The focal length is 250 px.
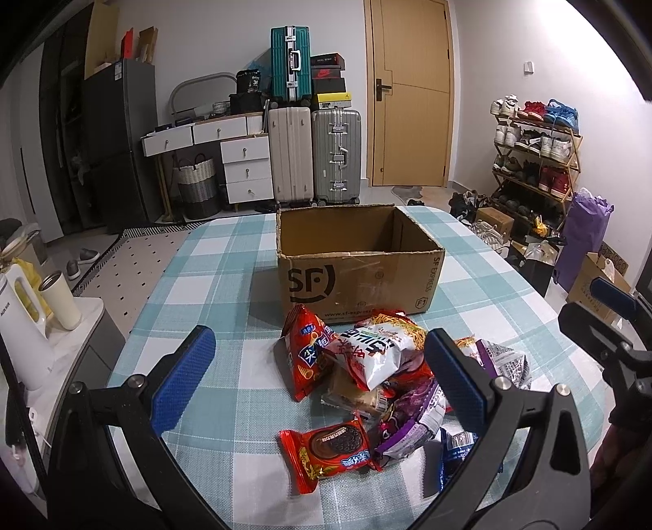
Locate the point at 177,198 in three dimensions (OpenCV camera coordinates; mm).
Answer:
(-1592, -679, 2415)

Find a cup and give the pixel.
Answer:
(61, 300)

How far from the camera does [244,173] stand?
233.6 centimetres

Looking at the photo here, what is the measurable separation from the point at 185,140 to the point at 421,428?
253.1 cm

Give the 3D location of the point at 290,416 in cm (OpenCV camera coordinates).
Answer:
(-3.3, 17.6, 24.2)

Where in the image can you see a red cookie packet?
[326,453]

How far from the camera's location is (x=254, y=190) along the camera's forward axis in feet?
8.027

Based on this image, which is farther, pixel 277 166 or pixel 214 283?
pixel 277 166

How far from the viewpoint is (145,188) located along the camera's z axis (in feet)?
6.408

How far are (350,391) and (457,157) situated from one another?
413.4 cm

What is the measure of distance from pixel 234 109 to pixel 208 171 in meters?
0.687

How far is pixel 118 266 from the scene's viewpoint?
1530 millimetres

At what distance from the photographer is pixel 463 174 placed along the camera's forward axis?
3216mm

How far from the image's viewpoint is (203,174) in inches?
85.59

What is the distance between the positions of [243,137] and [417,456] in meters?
2.557

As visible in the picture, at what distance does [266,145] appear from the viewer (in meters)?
2.222

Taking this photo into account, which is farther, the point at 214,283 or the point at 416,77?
the point at 416,77

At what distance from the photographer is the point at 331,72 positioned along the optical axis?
224.4cm

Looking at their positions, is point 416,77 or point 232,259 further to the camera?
point 416,77

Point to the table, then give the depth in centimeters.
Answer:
(228,261), 53.5 centimeters

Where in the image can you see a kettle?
[20,322]

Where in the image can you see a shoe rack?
(533,151)
